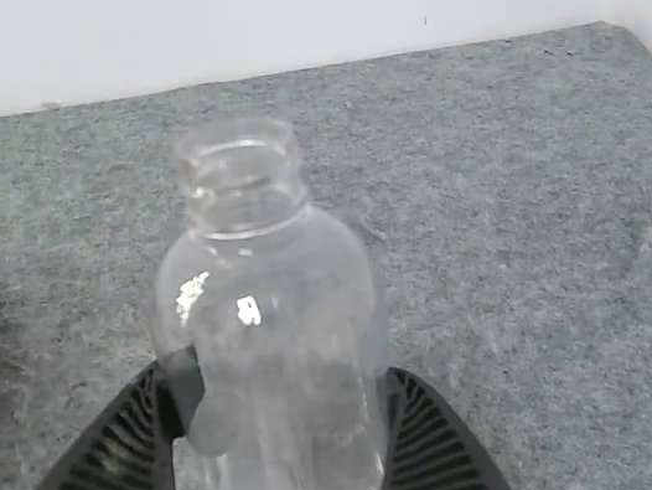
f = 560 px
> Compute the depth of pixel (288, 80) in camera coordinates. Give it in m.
0.499 metres
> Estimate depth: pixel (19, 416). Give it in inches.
10.3 inches
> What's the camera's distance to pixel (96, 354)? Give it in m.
0.287 metres
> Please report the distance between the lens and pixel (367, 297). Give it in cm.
31.9 centimetres
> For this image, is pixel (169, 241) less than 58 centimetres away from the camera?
yes
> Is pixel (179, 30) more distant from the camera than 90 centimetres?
no
